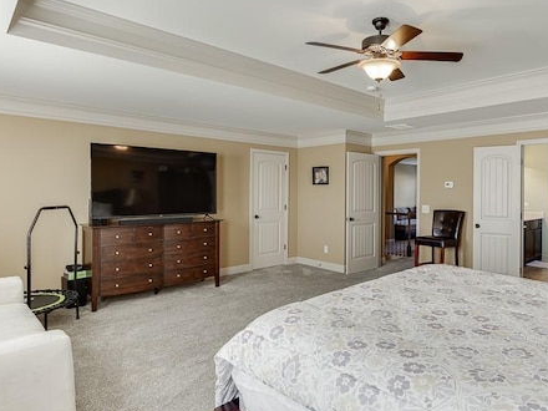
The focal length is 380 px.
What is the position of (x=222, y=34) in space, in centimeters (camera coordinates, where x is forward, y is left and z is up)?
(303, 39, 136)

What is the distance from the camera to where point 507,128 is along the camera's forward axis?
15.8 feet

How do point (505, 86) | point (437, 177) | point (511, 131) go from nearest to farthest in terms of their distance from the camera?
point (505, 86) < point (511, 131) < point (437, 177)

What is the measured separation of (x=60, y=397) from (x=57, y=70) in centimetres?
254

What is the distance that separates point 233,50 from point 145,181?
2371 millimetres

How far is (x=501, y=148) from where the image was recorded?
16.0 ft

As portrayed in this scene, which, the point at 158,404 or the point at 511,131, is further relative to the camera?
the point at 511,131

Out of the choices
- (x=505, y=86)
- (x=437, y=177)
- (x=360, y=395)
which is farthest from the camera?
(x=437, y=177)

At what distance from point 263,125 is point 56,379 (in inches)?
166

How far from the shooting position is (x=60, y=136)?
15.8 ft

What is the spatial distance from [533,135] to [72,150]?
585 centimetres

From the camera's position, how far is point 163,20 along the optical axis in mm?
2840

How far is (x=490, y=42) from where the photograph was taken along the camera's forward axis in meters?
2.87

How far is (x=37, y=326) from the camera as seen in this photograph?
2732 millimetres

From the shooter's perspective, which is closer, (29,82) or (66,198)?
(29,82)

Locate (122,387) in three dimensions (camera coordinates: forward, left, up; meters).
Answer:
(2.78, 1.01, -1.24)

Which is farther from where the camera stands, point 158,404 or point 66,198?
point 66,198

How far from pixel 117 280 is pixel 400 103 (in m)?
4.08

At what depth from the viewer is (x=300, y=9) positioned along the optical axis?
8.34ft

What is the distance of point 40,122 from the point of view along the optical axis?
4.68 meters

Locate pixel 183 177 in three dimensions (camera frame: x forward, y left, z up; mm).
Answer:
(5418, 1209, 394)

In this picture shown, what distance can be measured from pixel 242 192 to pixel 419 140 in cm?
303

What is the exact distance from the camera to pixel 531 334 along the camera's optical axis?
158cm
